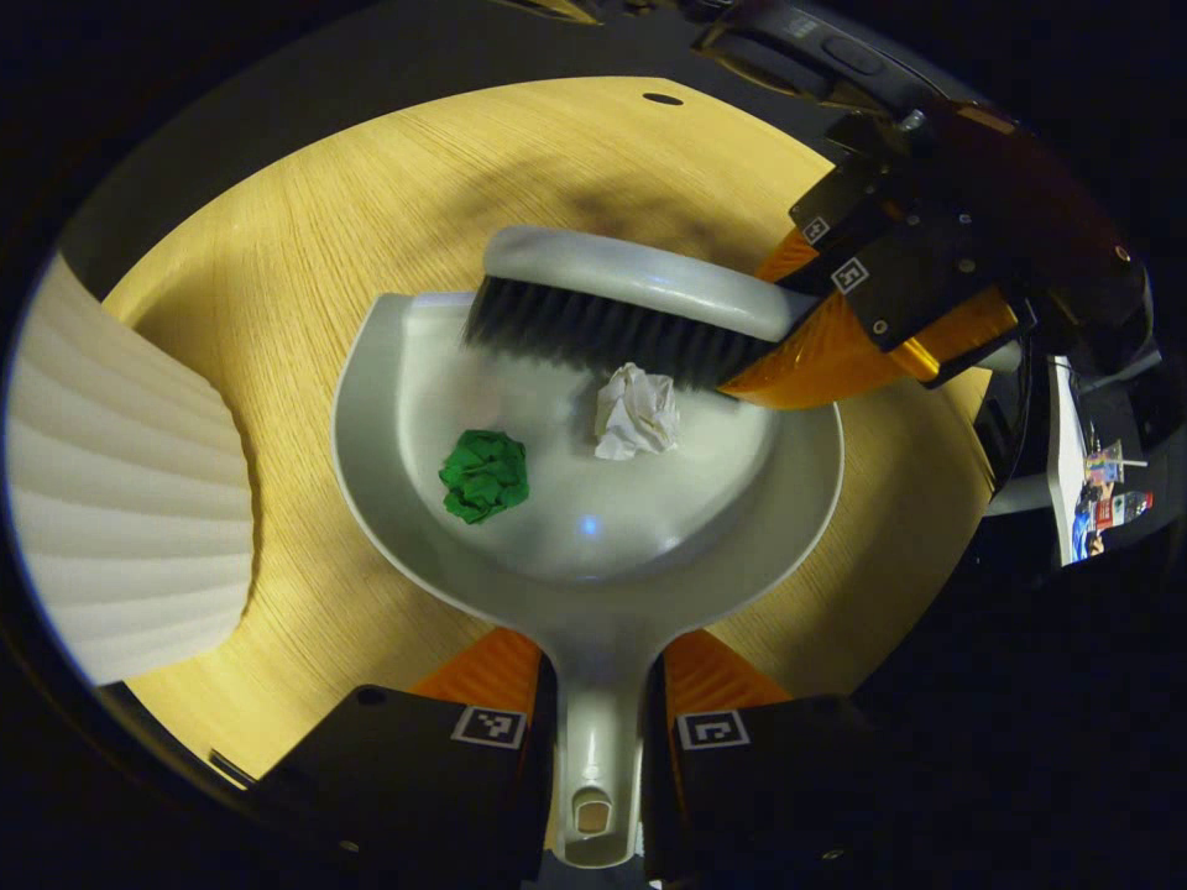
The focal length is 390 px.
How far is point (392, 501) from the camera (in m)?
0.136
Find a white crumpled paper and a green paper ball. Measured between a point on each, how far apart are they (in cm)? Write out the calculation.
White crumpled paper: pixel (637, 413), depth ≈ 15.8 cm
Green paper ball: pixel (484, 476), depth ≈ 14.9 cm
Gap in the image plane ≈ 6.7 cm
Depth gap = 15.8 - 14.9 = 0.9 cm
Distance = √(gap in the image plane² + depth gap²) = √(6.7² + 0.9²) = 6.8 cm
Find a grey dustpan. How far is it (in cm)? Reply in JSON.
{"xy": [795, 493], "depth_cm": 15.1}
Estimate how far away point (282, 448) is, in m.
0.168
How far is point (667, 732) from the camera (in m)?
0.067
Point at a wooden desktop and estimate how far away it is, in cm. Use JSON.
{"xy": [323, 235], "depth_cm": 18.8}
